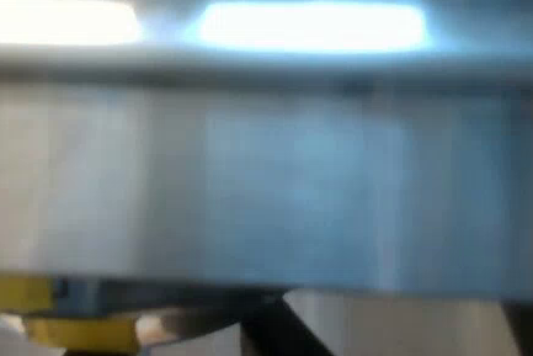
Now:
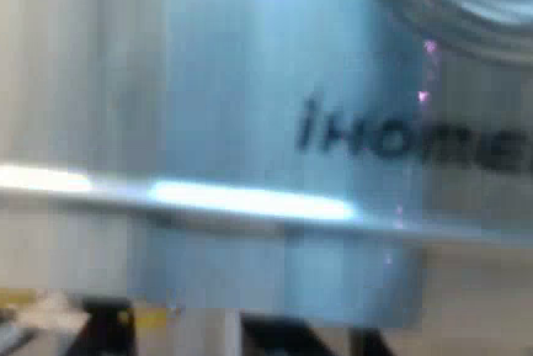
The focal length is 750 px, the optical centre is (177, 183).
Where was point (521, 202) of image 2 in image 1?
out of view
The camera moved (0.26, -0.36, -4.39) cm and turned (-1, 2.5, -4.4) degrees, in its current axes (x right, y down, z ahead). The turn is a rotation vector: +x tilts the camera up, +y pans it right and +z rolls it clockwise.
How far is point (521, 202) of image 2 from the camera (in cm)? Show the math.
Same point in image 1: out of view, so can't triangulate
Estimated depth ≈ 8.6 cm
